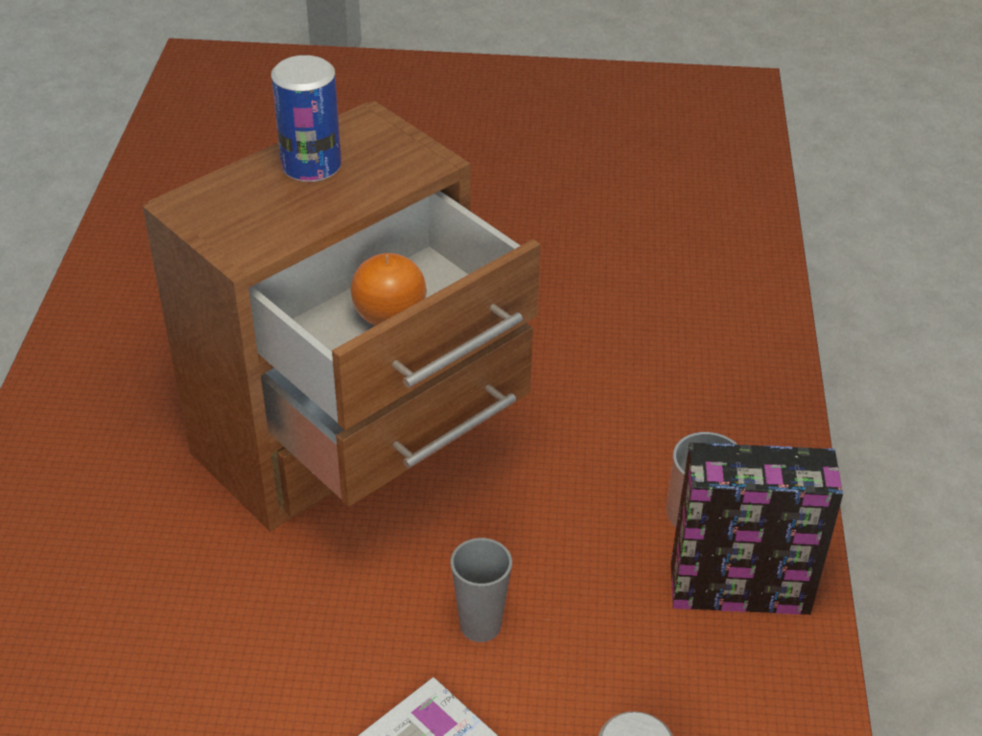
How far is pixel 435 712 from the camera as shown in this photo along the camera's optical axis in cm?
144.4

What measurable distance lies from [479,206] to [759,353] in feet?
1.65

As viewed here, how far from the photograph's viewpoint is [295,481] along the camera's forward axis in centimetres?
162.9

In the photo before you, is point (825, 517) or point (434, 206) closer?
point (825, 517)

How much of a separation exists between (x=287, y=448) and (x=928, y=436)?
1576 mm

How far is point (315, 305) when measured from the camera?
1561 mm

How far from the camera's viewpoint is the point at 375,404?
143.7 cm

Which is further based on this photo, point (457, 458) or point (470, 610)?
point (457, 458)

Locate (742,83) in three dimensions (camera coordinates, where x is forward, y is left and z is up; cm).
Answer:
(240.8, -42.9, 48.5)

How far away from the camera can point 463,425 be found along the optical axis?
152.3cm

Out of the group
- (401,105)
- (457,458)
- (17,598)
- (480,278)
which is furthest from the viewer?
(401,105)

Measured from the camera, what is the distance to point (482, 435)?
1.79 m

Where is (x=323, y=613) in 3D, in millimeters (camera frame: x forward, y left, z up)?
(1579, 187, -275)

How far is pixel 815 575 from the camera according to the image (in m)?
1.54

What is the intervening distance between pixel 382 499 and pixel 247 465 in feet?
0.58

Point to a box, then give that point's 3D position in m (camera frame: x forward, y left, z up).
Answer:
(754, 527), at (1.489, -0.278, -0.168)

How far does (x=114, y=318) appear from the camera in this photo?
194.2cm

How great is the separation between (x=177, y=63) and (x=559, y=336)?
3.100 feet
